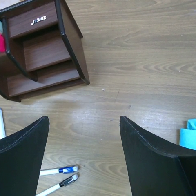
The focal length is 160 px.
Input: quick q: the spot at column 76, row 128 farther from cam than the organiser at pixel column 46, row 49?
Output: Yep
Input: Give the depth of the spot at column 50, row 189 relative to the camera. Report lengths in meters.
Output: 0.321 meters
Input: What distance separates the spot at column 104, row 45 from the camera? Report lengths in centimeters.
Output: 37.7 centimeters
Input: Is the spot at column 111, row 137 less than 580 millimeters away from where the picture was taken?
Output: Yep
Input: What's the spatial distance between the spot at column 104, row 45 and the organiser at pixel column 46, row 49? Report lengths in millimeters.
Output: 140 millimeters
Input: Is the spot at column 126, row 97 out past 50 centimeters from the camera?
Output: Nope
